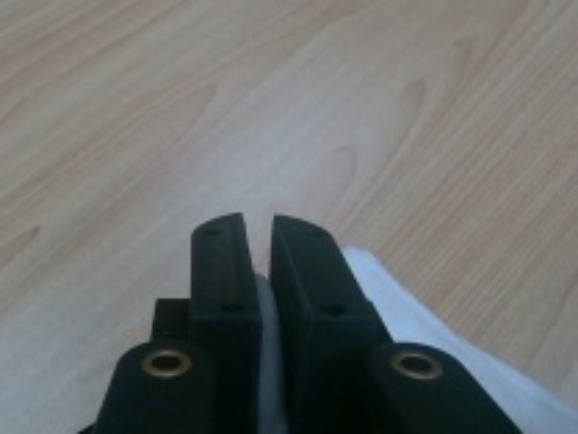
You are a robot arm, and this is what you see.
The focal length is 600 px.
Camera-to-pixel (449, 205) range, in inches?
9.8 in from the camera.

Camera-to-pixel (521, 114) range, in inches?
10.8 in from the camera.

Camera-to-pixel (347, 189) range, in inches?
9.7 in from the camera.

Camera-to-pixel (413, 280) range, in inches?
9.1 in from the camera.

